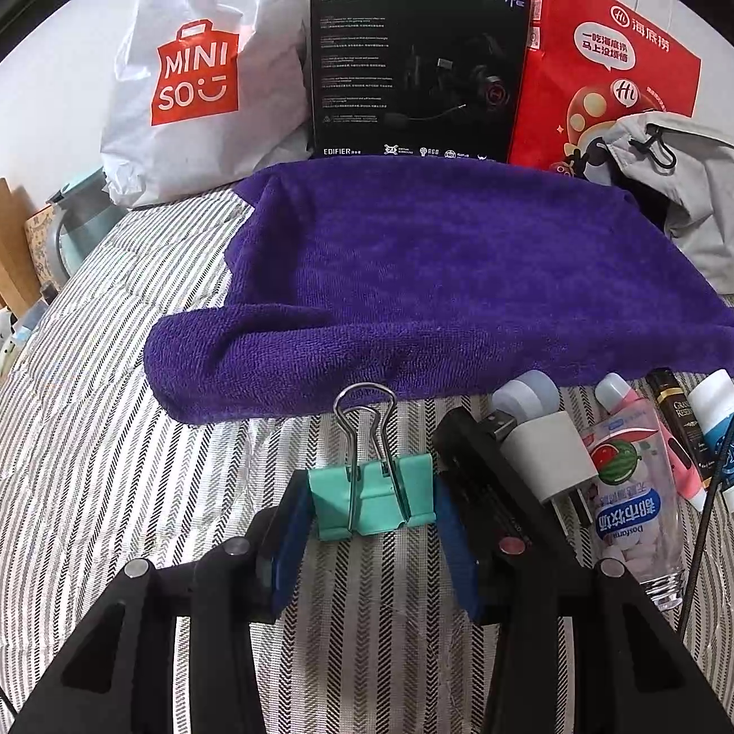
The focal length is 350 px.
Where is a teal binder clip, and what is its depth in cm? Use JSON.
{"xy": [383, 495], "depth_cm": 11.1}
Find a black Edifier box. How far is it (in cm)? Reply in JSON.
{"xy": [427, 105], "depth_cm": 25.7}
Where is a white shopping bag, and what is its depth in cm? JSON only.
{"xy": [236, 110], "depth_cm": 21.2}
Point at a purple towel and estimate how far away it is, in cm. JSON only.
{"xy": [421, 276], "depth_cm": 19.0}
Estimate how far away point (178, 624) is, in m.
0.092
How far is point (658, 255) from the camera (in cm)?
21.1
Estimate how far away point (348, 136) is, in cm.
29.1
